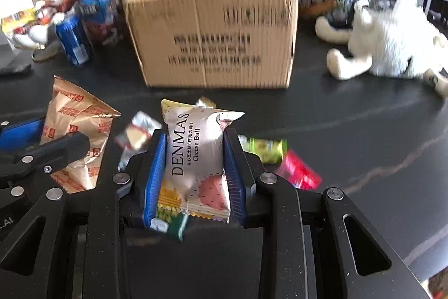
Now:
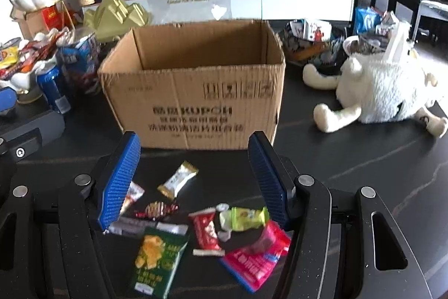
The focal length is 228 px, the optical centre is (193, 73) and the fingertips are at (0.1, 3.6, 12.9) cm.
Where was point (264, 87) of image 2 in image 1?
[280, 14]
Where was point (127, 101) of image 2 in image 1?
[149, 31]
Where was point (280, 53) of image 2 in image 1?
out of view
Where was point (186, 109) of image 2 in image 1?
[206, 38]
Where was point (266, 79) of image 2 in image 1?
[282, 5]
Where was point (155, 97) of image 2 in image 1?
[177, 24]
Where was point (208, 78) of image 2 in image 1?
[228, 2]
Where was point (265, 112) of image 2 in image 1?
[281, 43]
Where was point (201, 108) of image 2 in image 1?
[221, 35]
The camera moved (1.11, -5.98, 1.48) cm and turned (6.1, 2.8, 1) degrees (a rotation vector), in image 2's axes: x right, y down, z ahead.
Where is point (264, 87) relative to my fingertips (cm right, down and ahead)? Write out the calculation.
Match in image 1: (280, 14)
Lens distortion: too large to triangulate
Depth by eye ≈ 25.3 cm
Right of the camera ≈ 8.1 cm
Down from the camera ≈ 1.6 cm
From the fingertips = (right, down, depth) - fingertips = (8.1, 1.6, 25.3) - (0.1, 3.6, 12.9) = (8.0, -2.0, 12.4) cm
Between the fingers? no
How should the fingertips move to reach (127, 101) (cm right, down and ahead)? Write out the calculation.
Match in image 1: (149, 31)
Lens distortion: small
With the camera's turn undone = (149, 31) rotated by (-6.1, -2.8, -1) degrees = (137, 56)
Disparity in y = 56 - 101 = -45 px
Pixels from centre = 56 - 73 = -17 px
Depth = (focal length · move down - pixels from centre · move ahead) / disparity = (228 · (-5.98) - (-17) · 1.48) / (-45) = (-1363.44 - (-25.16)) / (-45) = -1338.28 / (-45) = 29.7 cm
Right of the camera ≈ -8.9 cm
Down from the camera ≈ 3.7 cm
From the fingertips = (right, down, depth) - fingertips = (-8.9, 3.7, 29.7) - (0.1, 3.6, 12.9) = (-9.0, 0.1, 16.8) cm
Between the fingers? no
